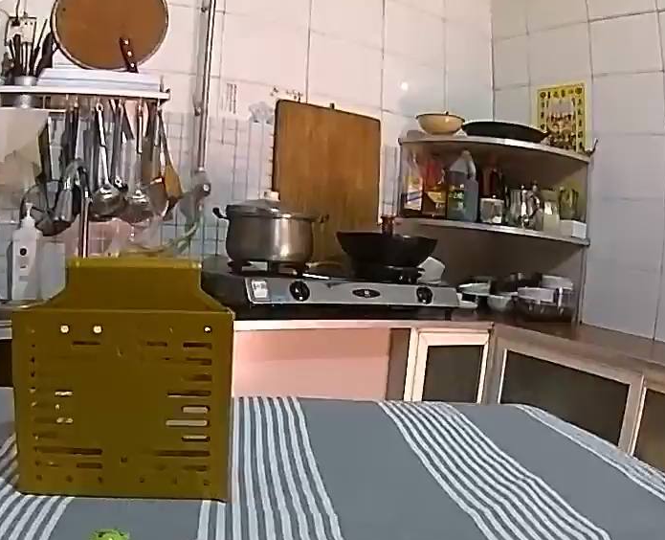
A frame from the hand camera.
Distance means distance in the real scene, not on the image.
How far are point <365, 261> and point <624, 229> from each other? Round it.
1.0 m
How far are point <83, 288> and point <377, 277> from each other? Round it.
1.4 m
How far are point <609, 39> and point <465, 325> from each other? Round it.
1.4 m
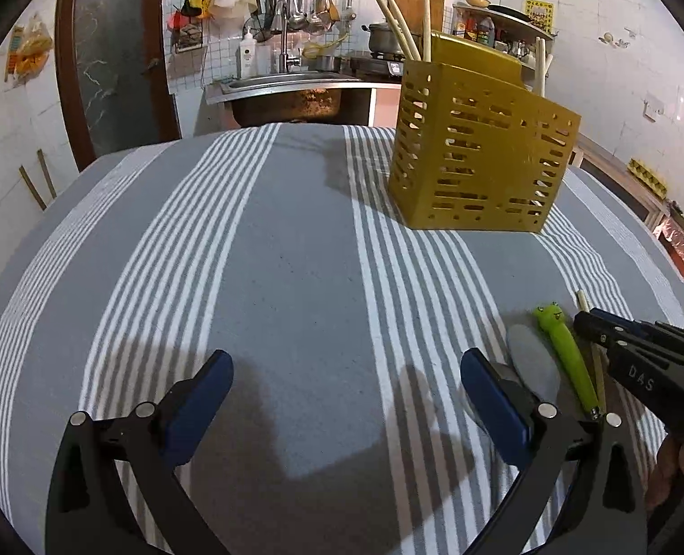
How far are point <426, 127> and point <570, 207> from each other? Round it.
0.3 m
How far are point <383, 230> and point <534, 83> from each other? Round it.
0.2 m
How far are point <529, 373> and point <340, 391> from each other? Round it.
0.1 m
